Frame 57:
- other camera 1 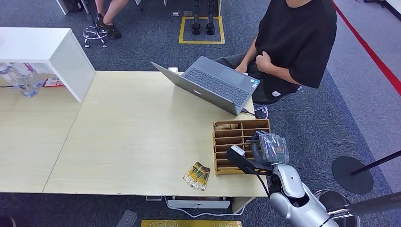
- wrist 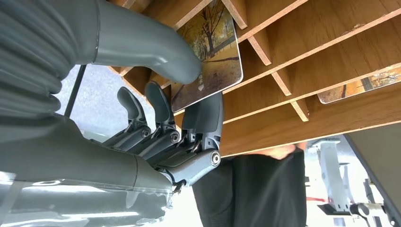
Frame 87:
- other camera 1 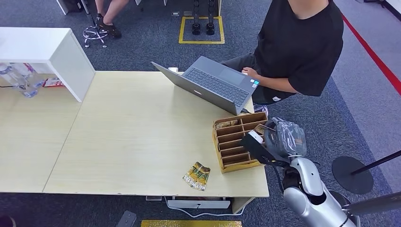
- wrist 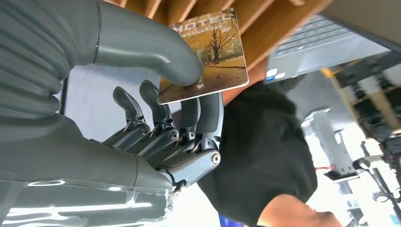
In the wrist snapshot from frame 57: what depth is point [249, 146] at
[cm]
approx. 16.2 cm

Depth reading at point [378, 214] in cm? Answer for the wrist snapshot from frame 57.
approx. 129.4 cm

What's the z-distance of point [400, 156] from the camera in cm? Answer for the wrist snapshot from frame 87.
approx. 124.7 cm

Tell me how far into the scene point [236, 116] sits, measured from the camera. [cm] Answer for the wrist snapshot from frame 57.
approx. 15.2 cm

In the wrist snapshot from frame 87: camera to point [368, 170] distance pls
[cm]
approx. 135.9 cm

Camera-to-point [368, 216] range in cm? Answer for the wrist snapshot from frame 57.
approx. 130.3 cm

